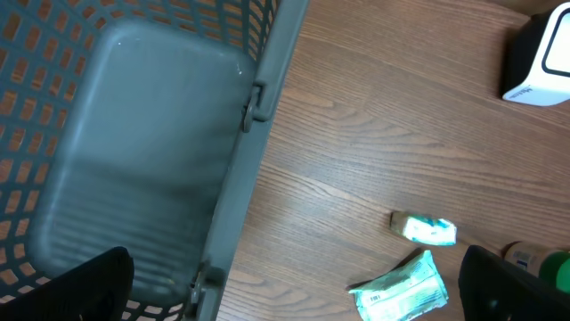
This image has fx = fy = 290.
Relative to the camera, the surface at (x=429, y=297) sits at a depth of 40.3 cm.
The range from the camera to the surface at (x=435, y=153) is 45.4 cm.
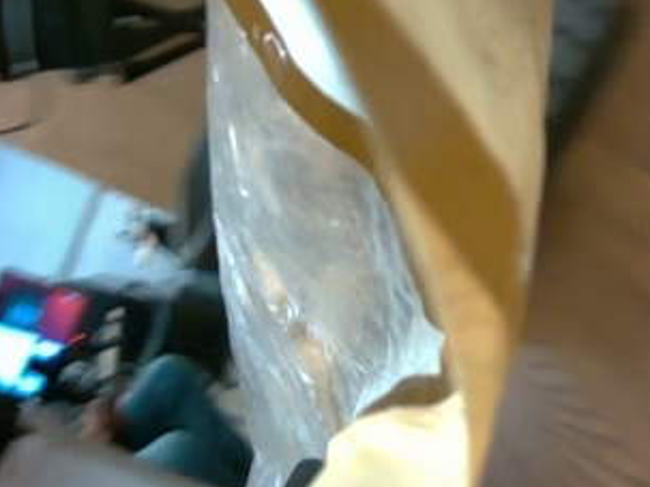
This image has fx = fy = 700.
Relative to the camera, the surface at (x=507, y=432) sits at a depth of 56.1 cm.
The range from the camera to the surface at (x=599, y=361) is 50.2 cm.
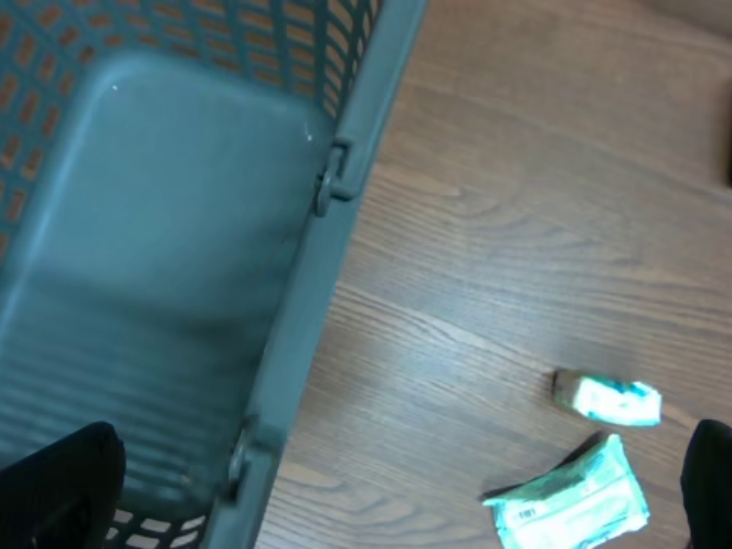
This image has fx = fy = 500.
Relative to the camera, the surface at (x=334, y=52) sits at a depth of 34.1 cm.
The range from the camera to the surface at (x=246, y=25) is 35.4 cm.
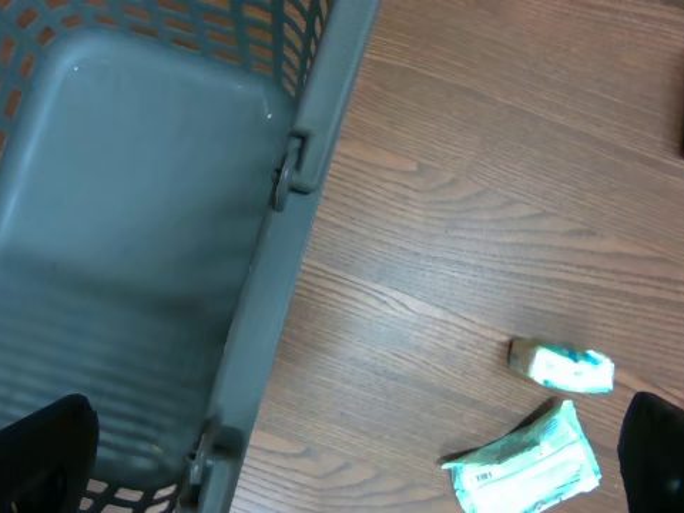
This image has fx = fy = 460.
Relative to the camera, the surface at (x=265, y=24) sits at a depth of 32.7 cm.
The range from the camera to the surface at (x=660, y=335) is 45.2 cm.
